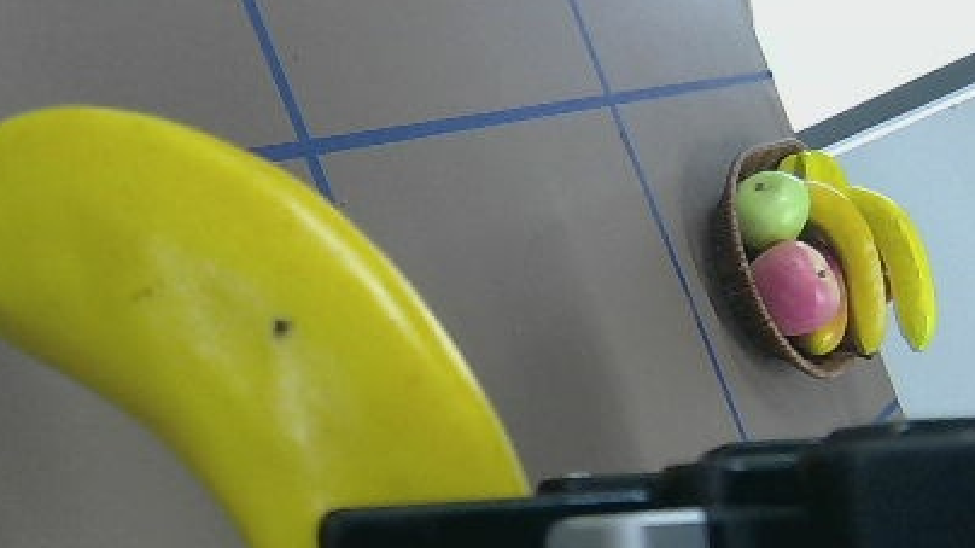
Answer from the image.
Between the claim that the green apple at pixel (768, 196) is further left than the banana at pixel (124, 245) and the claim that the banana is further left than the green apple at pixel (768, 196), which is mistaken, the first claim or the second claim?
The first claim.
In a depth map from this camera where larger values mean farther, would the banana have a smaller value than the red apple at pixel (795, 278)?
Yes.
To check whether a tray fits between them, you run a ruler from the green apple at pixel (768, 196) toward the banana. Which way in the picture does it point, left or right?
Left.
